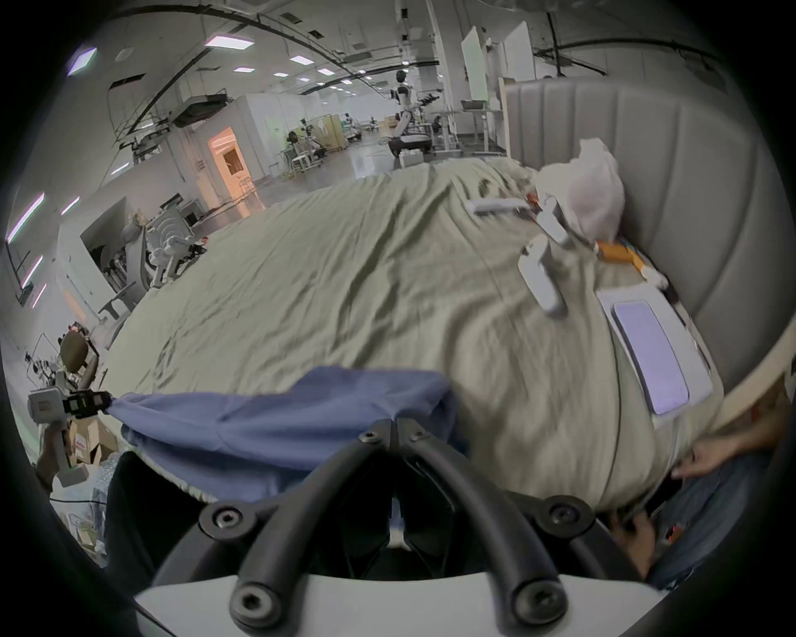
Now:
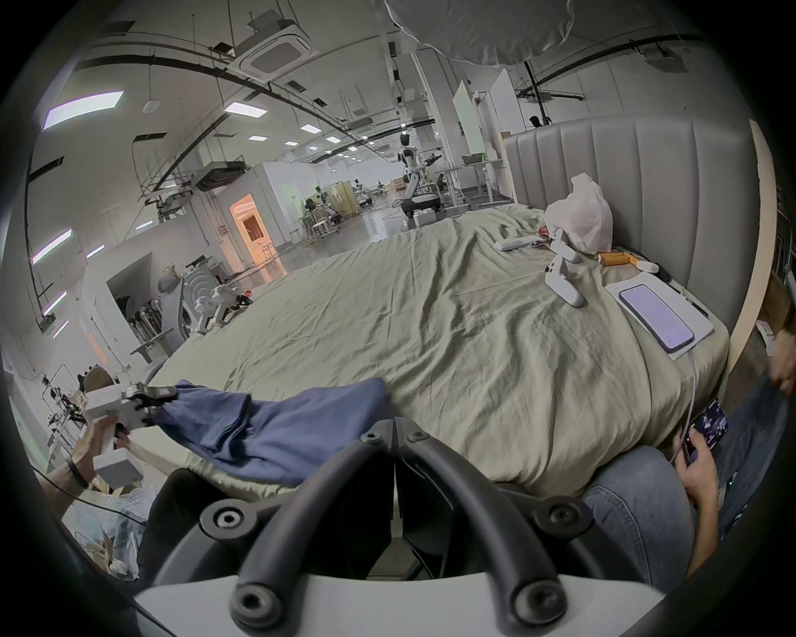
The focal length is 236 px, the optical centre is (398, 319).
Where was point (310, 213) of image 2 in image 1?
[292, 146]
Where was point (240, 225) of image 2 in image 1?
[218, 159]
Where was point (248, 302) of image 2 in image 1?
[201, 252]
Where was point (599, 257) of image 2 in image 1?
[597, 247]
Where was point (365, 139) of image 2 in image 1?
[361, 74]
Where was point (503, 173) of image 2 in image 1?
[502, 124]
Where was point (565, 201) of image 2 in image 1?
[566, 166]
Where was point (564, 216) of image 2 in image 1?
[562, 185]
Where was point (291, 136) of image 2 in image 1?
[280, 67]
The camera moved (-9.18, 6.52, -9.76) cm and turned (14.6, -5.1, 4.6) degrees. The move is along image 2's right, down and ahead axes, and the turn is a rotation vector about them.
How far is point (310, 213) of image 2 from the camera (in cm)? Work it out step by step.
Same point in image 1: (292, 146)
Lens distortion: too large to triangulate
Estimated depth ≈ 582.8 cm
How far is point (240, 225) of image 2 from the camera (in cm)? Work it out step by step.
Same point in image 1: (218, 159)
Lens distortion: too large to triangulate
Estimated depth ≈ 594.8 cm
